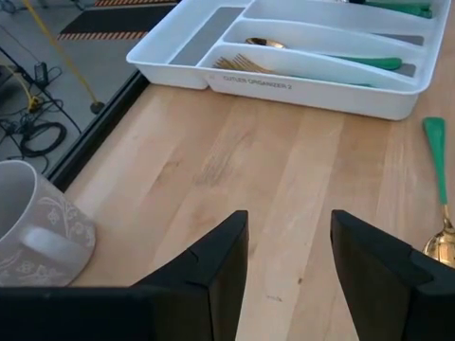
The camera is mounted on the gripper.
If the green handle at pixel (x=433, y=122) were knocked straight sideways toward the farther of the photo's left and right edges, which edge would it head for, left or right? left
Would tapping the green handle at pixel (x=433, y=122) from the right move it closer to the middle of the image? yes
